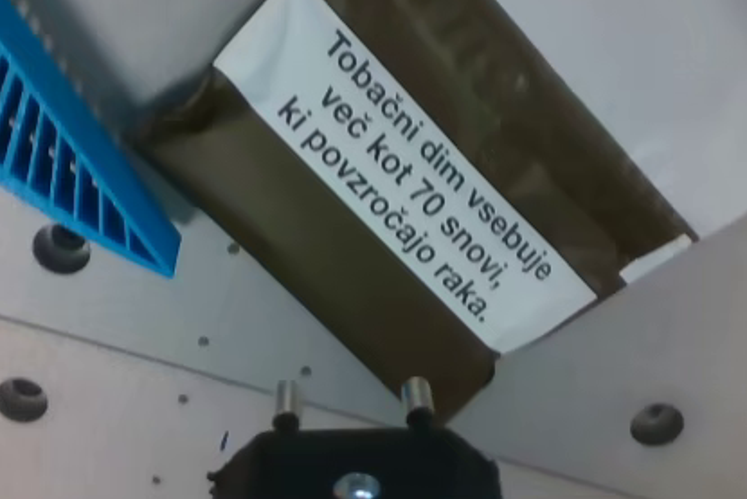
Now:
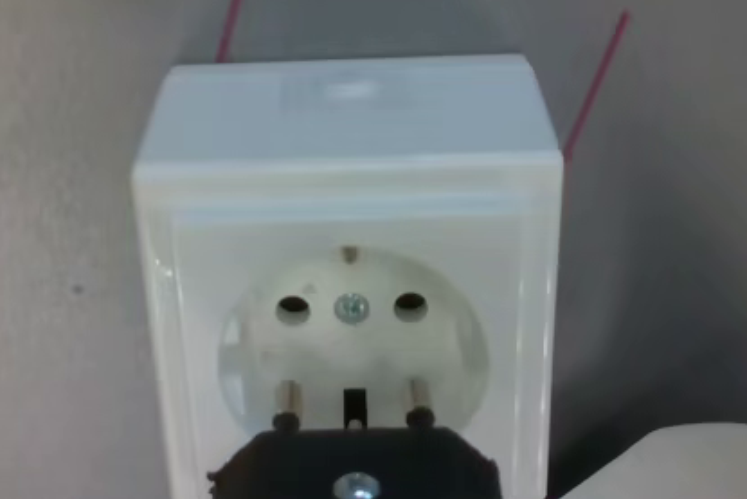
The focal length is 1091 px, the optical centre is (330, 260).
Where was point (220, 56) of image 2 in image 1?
out of view
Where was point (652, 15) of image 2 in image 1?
out of view
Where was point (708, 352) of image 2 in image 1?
out of view
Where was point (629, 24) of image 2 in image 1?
out of view
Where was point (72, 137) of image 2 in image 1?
out of view
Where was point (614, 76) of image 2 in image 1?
out of view
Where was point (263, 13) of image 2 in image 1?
out of view
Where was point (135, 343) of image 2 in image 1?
out of view
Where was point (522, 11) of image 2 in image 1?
out of view
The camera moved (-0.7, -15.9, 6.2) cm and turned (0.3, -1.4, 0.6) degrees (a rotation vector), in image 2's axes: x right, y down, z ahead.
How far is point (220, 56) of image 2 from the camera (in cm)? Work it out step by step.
Match in image 1: out of view, so can't triangulate
Depth by eye ≈ 19.1 cm
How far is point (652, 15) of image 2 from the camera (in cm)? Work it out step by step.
Match in image 1: out of view, so can't triangulate
Depth by eye ≈ 18.7 cm
